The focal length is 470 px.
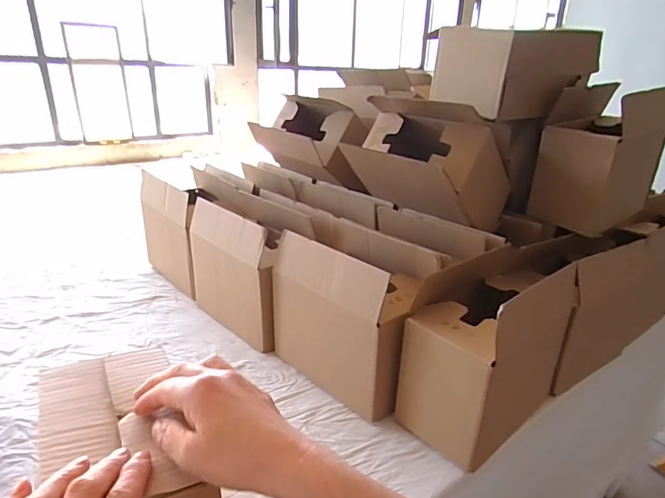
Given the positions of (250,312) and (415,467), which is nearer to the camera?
(415,467)

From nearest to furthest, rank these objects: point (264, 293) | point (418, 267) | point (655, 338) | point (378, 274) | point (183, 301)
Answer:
point (378, 274) < point (418, 267) < point (264, 293) < point (183, 301) < point (655, 338)

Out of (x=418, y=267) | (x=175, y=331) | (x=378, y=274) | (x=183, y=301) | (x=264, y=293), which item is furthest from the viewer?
(x=183, y=301)

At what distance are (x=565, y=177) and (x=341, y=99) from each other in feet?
1.705

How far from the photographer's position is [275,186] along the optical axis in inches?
43.17

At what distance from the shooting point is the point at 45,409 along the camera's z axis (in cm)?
38.0

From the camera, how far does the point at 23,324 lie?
849 mm

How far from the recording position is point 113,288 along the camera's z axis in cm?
100.6

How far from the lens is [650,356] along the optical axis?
1.134 meters

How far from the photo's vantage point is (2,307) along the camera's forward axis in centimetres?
90.0

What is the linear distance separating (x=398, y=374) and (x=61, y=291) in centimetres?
74.7

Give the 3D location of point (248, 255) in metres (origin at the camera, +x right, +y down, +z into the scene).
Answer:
(-0.133, 0.011, 0.752)

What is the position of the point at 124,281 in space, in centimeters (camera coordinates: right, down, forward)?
(-45.3, 7.2, 103.7)

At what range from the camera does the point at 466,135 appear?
73.8 cm

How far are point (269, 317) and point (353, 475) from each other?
50.4 cm

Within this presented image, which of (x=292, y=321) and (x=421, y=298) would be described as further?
(x=292, y=321)

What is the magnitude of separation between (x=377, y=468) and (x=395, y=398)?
99mm

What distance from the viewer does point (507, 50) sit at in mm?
724

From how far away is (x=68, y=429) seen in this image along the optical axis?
0.360 m

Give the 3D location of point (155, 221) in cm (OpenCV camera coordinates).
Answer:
(-37.9, -5.9, 102.5)

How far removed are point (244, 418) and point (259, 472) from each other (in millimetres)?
35

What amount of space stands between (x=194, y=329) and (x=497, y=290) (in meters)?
0.534
